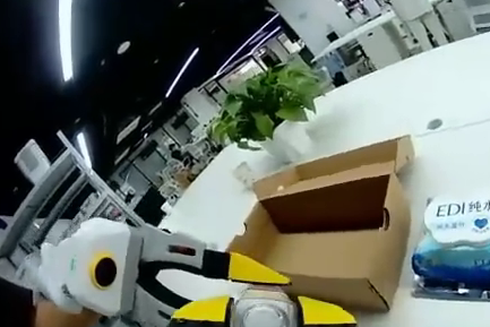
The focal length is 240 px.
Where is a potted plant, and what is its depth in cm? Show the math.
Position in the image: (278, 94)
Edge pixels: (230, 93), (306, 120)
Apparent span = sqrt((306 - 230)^2 + (120 - 93)^2) = 81 px
Actual span ≈ 23.5 cm
Distance = focal length * actual span / apparent span = 240 * 23.5 / 81 = 69.6 cm
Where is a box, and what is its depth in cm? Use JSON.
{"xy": [328, 222], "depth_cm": 41.8}
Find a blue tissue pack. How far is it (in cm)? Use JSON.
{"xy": [449, 260], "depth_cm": 18.3}
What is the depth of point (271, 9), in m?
4.794
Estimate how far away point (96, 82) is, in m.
2.746
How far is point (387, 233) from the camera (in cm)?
23.8
